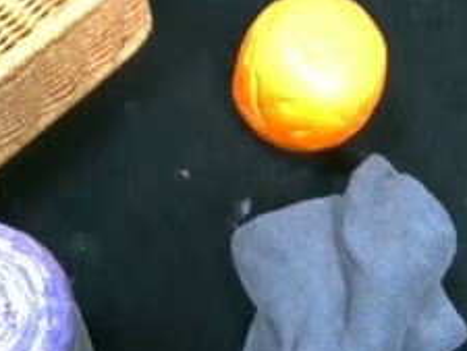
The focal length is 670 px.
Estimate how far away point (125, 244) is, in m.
0.323
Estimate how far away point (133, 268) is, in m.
0.320
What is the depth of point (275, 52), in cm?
29.3
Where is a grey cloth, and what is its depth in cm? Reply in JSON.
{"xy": [345, 314], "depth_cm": 26.5}
